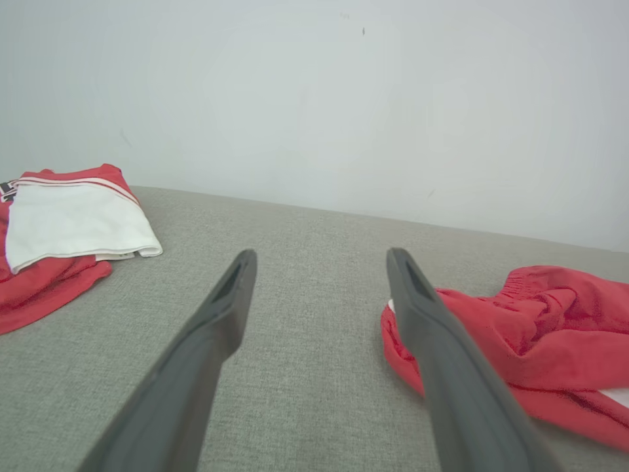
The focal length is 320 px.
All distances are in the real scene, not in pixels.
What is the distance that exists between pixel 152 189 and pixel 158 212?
0.353 feet

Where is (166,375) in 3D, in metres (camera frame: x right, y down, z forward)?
(-0.030, 0.029, 0.063)

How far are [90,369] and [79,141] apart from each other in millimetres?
581

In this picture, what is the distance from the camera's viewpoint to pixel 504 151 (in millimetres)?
593

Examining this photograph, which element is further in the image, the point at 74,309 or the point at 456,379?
the point at 74,309

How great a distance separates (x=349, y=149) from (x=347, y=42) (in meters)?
0.175

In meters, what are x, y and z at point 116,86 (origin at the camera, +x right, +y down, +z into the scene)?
(-0.354, -0.268, 0.567)

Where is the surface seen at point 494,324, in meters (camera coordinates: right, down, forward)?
(0.118, 0.058, 0.201)

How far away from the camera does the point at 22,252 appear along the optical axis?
0.257 metres

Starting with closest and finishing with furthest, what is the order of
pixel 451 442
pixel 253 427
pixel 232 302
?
pixel 451 442 → pixel 232 302 → pixel 253 427

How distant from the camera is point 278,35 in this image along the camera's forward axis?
0.526 m

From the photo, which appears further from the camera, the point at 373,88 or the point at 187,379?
the point at 373,88

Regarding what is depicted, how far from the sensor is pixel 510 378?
19.6 cm

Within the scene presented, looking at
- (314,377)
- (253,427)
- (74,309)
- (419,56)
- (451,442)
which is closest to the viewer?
(451,442)

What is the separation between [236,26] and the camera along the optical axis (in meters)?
0.523

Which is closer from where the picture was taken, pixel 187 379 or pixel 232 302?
pixel 187 379

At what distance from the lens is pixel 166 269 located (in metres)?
0.296

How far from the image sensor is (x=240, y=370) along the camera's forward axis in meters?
0.214

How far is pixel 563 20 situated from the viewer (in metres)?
0.494

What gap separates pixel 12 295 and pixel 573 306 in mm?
453

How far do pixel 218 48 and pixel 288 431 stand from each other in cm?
57.6

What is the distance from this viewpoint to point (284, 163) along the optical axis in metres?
0.620

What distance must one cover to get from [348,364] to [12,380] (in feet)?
0.731
